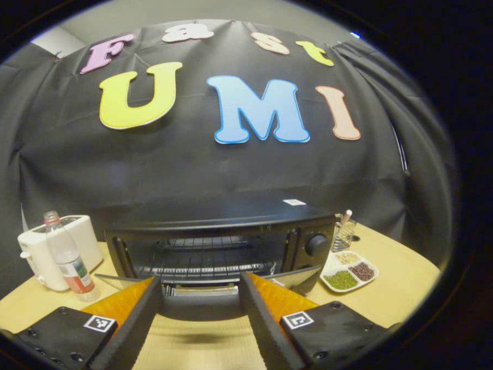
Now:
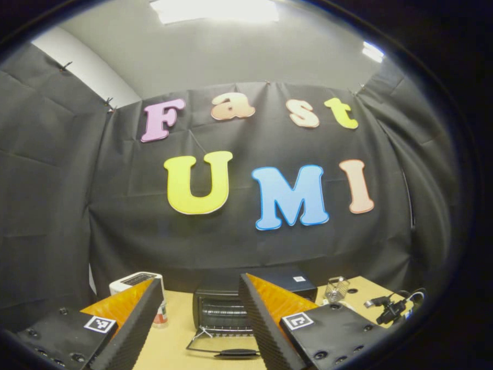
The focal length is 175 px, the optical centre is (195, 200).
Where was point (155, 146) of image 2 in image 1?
[95, 74]
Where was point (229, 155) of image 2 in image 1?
[178, 64]
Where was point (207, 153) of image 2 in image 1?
[151, 66]
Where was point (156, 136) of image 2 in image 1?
[96, 65]
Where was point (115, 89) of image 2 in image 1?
[68, 44]
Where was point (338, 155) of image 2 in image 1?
[313, 80]
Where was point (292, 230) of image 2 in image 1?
[264, 146]
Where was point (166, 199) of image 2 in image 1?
[98, 118]
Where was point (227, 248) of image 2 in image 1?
[176, 171]
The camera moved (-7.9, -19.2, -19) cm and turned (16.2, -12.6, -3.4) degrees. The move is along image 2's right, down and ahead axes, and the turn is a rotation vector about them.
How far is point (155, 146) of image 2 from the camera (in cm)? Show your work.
In image 1: (95, 74)
Lens distortion: too large to triangulate
Estimated depth ~ 97.9 cm
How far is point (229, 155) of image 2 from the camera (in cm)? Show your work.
In image 1: (178, 64)
Lens distortion: too large to triangulate
Estimated depth ~ 84.4 cm
